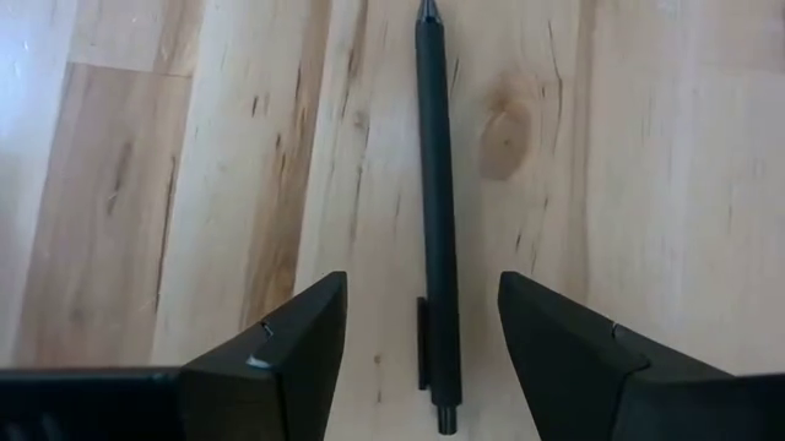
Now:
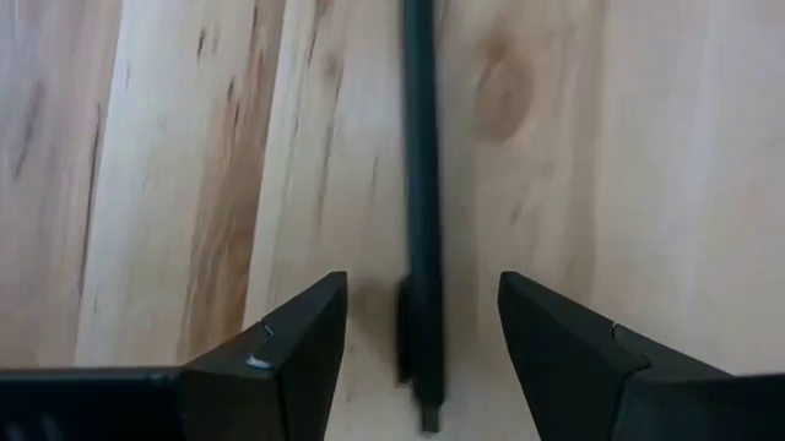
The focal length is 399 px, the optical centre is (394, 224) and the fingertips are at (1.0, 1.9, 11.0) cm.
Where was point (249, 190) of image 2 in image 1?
[293, 225]
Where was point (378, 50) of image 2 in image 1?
[399, 107]
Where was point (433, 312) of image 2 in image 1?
[450, 325]
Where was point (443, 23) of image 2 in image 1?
[453, 84]
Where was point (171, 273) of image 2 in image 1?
[228, 295]
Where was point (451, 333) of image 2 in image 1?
[466, 344]
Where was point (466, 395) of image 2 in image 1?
[482, 399]
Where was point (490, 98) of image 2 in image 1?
[493, 144]
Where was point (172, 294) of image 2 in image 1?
[228, 313]
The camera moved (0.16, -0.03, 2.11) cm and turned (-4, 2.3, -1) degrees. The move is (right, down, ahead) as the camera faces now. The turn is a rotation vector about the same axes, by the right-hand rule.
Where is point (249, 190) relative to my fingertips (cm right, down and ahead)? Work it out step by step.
Same point in image 1: (293, 225)
Lens distortion: small
Without the rotation = (293, 225) rotated by (4, -2.3, 1) degrees = (276, 195)
Parallax in x = 276 - 249 = 27 px
Pixels from centre = 276 - 394 = -118 px
Depth = (focal length * move right - pixels from centre * move ahead) / parallax = (399 * 0.16 - (-118) * 2.11) / 27 = (63.84 - (-248.98)) / 27 = 312.82 / 27 = 11.6 cm
Right of the camera = (x - centre x) * depth / focal length = (249 - 394) * 11.6 / 399 = -4.2 cm
Down from the camera = (y - centre y) * depth / focal length = (190 - 224) * 11.6 / 399 = -1.0 cm
From the fingertips = (right, down, depth) - fingertips = (-4.2, -1.0, 11.6) - (1.0, 1.9, 11.0) = (-5.2, -2.9, 0.6) cm
Between the fingers? no
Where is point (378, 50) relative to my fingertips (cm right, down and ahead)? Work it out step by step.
Same point in image 1: (399, 107)
Lens distortion: small
Without the rotation = (399, 107) rotated by (4, -2.3, 1) degrees = (385, 76)
Parallax in y = 76 - 50 = 26 px
Pixels from centre = 76 - 224 = -148 px
Depth = (focal length * move down - pixels from centre * move ahead) / parallax = (399 * (-0.03) - (-148) * 2.11) / 26 = (-11.97 - (-312.28)) / 26 = 300.31 / 26 = 11.6 cm
Right of the camera = (x - centre x) * depth / focal length = (378 - 394) * 11.6 / 399 = -0.5 cm
Down from the camera = (y - centre y) * depth / focal length = (50 - 224) * 11.6 / 399 = -5.1 cm
From the fingertips = (right, down, depth) - fingertips = (-0.5, -5.1, 11.6) - (1.0, 1.9, 11.0) = (-1.5, -7.0, 0.6) cm
Between the fingers? no
